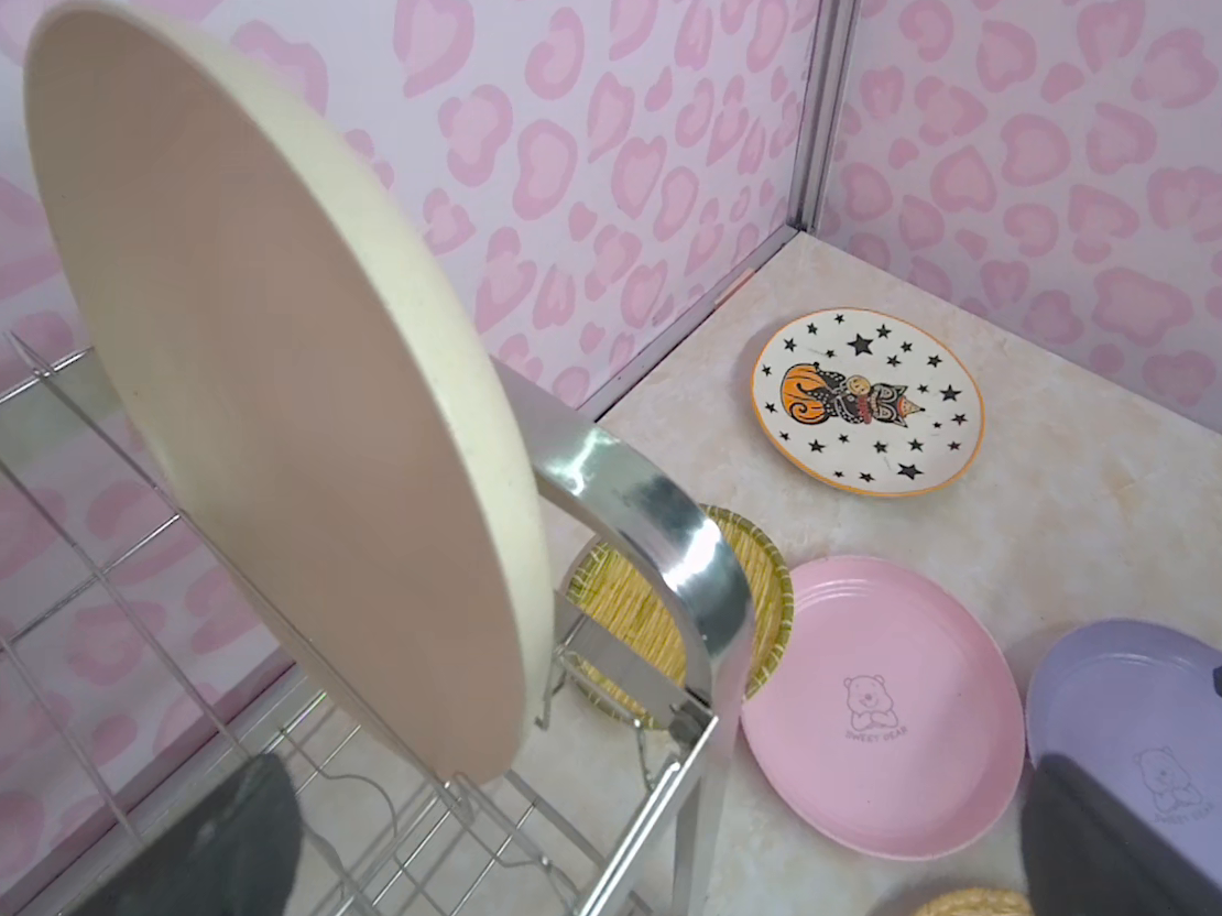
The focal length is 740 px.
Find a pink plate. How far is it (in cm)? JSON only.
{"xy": [881, 721], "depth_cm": 53.1}
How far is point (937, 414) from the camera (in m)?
0.708
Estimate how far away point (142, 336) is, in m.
0.210
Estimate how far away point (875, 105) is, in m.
0.831
